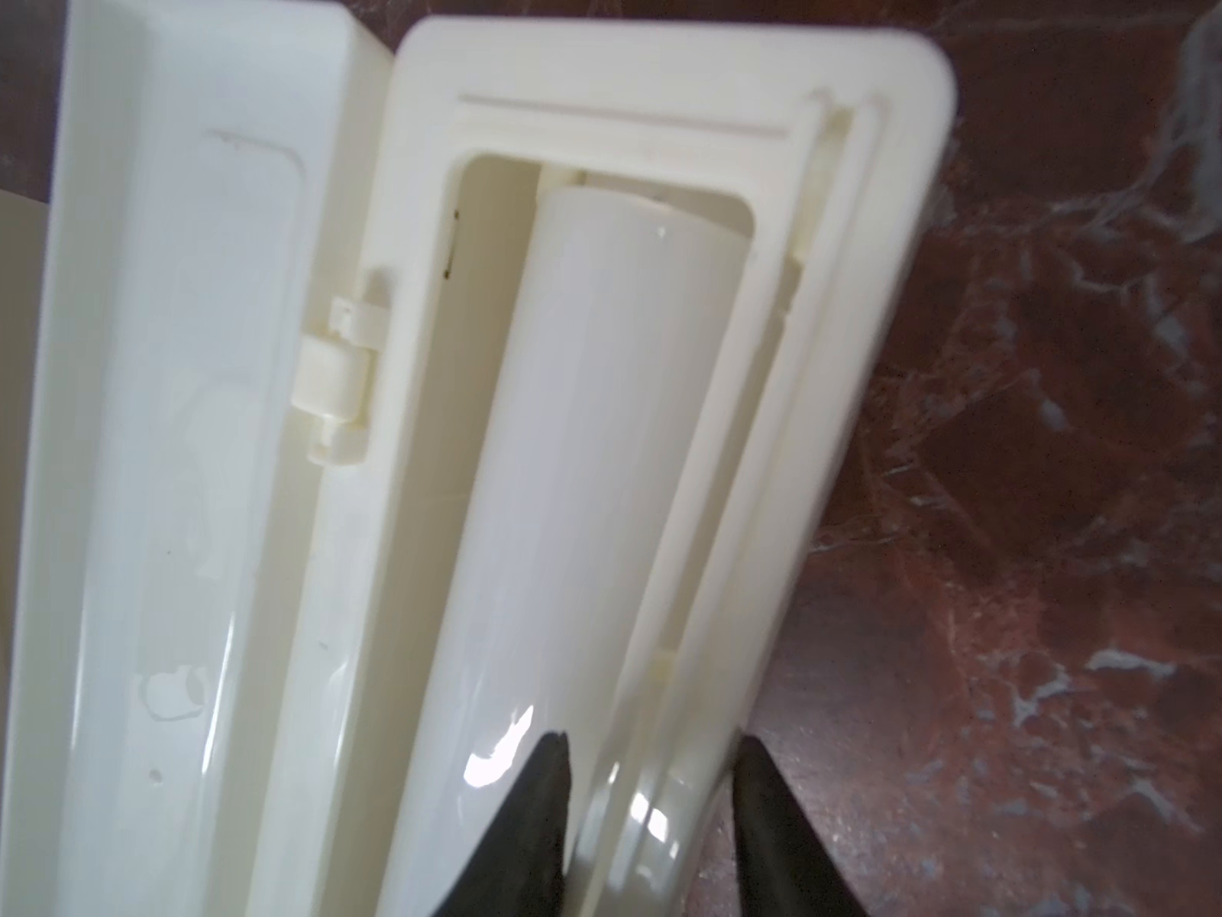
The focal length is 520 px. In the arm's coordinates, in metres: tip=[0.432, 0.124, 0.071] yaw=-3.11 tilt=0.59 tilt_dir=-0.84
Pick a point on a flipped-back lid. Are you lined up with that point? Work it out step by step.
Flipped-back lid: at (167, 397)
Where the gripper would land: (648, 755)
Gap right in the picture: about -0.103 m
Gap up in the picture: about 0.062 m
Picture right, in the arm's axes = (cos(yaw), sin(yaw)) = (cos(-3.11), sin(-3.11)) = (-1.000, -0.032)
Picture up, in the arm's axes = (-sin(yaw), cos(yaw)) = (0.032, -1.000)
Move = gap right * picture right + gap up * picture up = -0.103 * (-1.000, -0.032) + 0.062 * (0.032, -1.000) = (0.105, -0.059) m
New position = tip + move = (0.432, 0.124) + (0.105, -0.059) = (0.537, 0.065) m
Distance to move = sqrt(0.105^2 + (-0.059)^2) = 0.120 m
Lined up (within 0.02 m)? 0.120 >= 0.02, so no
